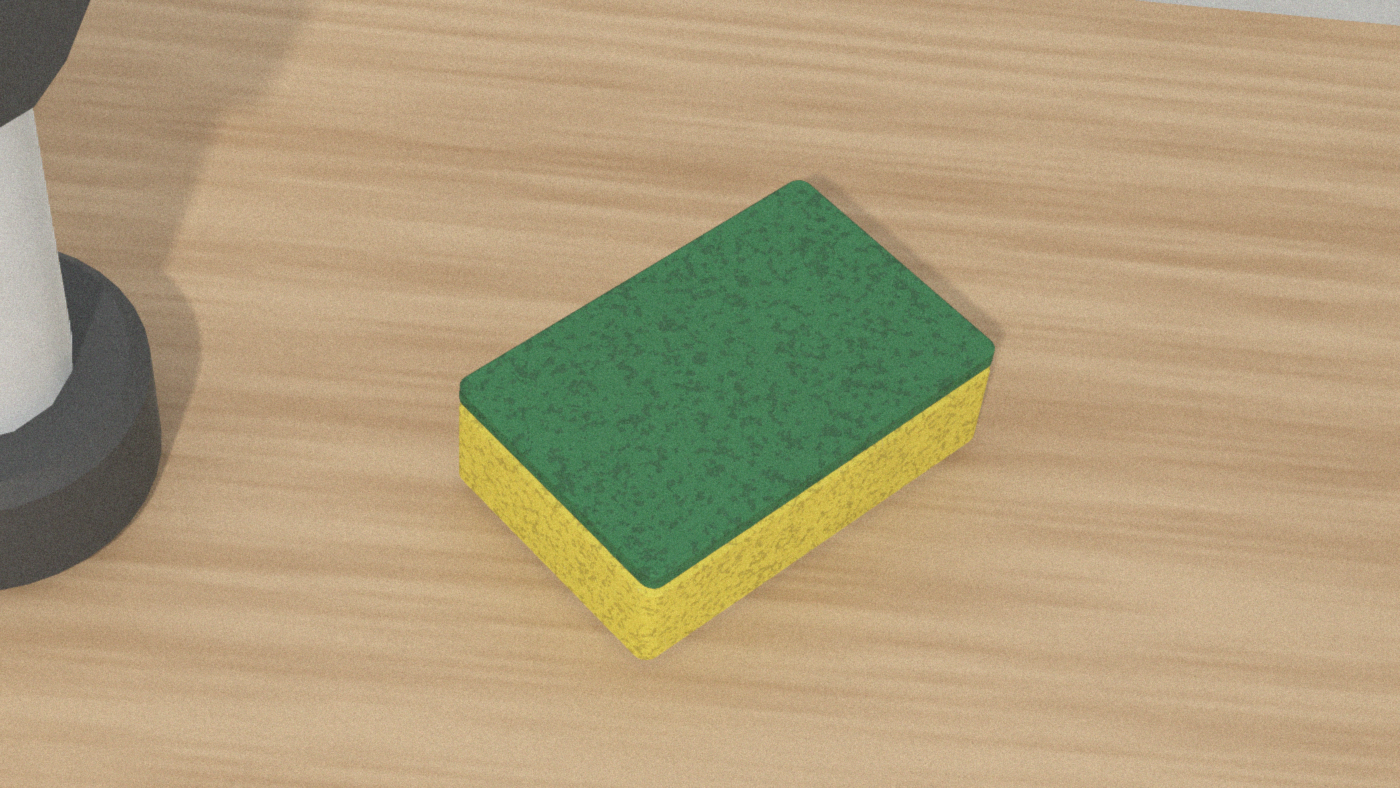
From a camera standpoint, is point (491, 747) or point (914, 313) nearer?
point (491, 747)

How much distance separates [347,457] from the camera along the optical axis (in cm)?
58.8

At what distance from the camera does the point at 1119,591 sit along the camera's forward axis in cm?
58.1

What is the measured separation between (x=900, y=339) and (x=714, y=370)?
1.66 inches

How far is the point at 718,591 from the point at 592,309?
0.224ft

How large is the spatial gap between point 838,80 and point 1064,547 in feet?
0.494

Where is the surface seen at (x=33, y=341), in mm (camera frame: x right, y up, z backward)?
(-133, 10, -530)

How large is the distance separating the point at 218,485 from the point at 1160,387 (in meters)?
0.217

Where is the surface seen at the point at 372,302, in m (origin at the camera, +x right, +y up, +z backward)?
(-0.076, 0.021, -0.617)

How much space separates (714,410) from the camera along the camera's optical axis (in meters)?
0.562

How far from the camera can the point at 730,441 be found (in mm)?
557

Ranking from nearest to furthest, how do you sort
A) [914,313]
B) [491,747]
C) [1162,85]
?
[491,747], [914,313], [1162,85]

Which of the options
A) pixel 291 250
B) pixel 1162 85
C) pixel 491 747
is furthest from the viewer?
pixel 1162 85

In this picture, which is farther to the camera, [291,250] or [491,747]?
[291,250]

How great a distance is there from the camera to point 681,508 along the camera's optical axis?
545 mm

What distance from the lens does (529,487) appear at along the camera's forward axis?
55.8cm

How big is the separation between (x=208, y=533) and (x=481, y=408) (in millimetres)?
68

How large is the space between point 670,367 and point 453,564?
2.50 inches

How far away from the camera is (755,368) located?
0.570 m

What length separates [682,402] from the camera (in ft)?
1.845

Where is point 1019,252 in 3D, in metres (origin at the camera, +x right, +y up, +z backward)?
(0.077, 0.034, -0.642)

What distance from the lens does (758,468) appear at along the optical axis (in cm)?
55.3

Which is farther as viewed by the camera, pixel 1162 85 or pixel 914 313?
pixel 1162 85
